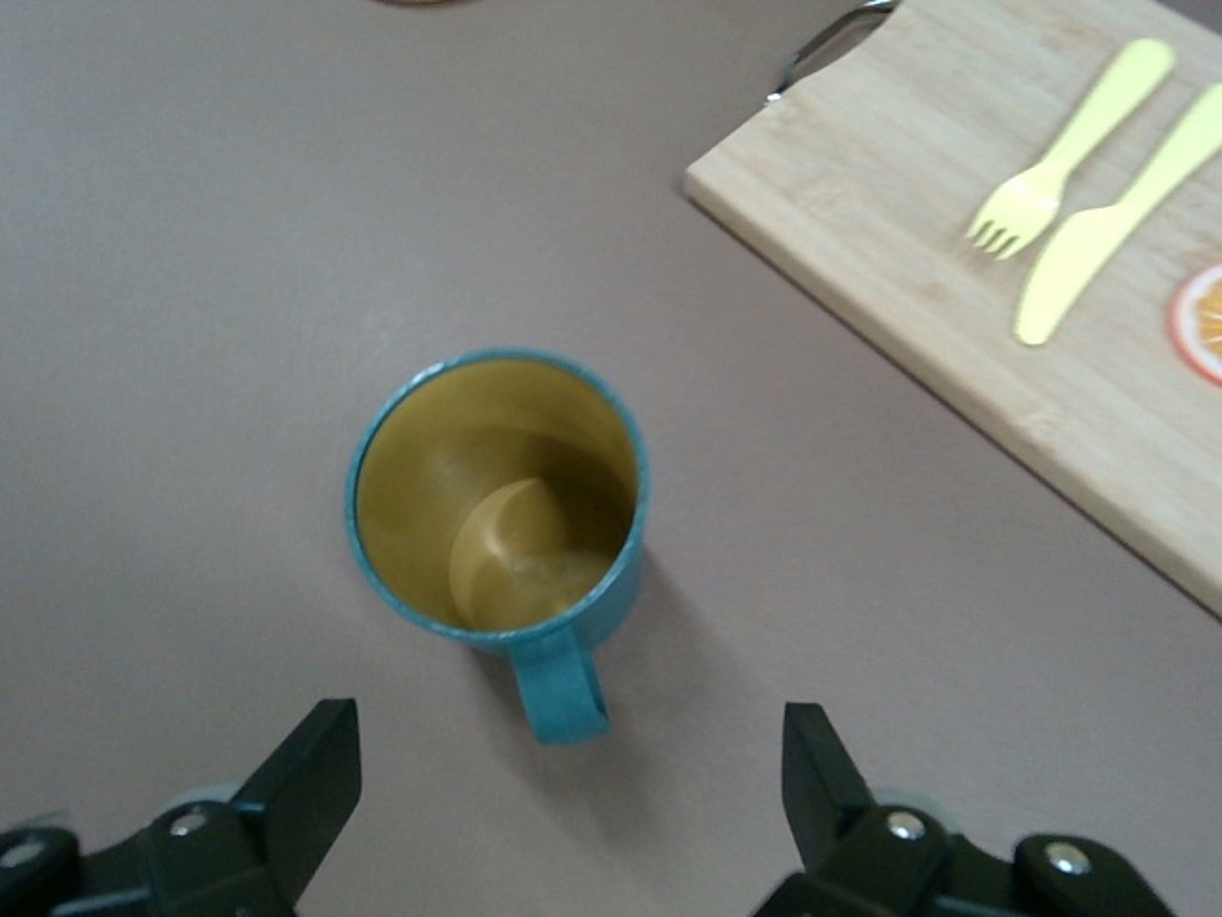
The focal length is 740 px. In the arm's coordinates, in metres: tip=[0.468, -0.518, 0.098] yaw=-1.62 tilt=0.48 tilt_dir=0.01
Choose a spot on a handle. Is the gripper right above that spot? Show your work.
Handle: at (554, 667)
Spot straight below the gripper: (600, 756)
Error right in the picture ≈ -0.007 m
Error up in the picture ≈ 0.021 m
Picture right, in the arm's axes = (cos(yaw), sin(yaw)) = (cos(-1.62), sin(-1.62)) = (-0.049, -0.999)
Picture up, in the arm's axes = (-sin(yaw), cos(yaw)) = (0.999, -0.049)
Move = error right × picture right + error up × picture up = -0.007 × (-0.049, -0.999) + 0.021 × (0.999, -0.049) = (0.021, 0.006) m
Target = tip + move = (0.468, -0.518) + (0.021, 0.006) = (0.489, -0.512) m
Length of the move = √(0.021² + 0.006²) = 0.022 m
Lined up (within 0.02 m)? 0.022 ≥ 0.02, so no
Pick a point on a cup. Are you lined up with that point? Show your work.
Cup: at (499, 478)
Spot straight below the gripper: (600, 756)
Error right in the picture ≈ -0.038 m
Error up in the picture ≈ 0.102 m
Picture right, in the arm's axes = (cos(yaw), sin(yaw)) = (cos(-1.62), sin(-1.62)) = (-0.049, -0.999)
Picture up, in the arm's axes = (-sin(yaw), cos(yaw)) = (0.999, -0.049)
Move = error right × picture right + error up × picture up = -0.038 × (-0.049, -0.999) + 0.102 × (0.999, -0.049) = (0.104, 0.033) m
Target = tip + move = (0.468, -0.518) + (0.104, 0.033) = (0.572, -0.485) m
Length of the move = √(0.104² + 0.033²) = 0.109 m
Lined up (within 0.02 m)? 0.109 ≥ 0.02, so no
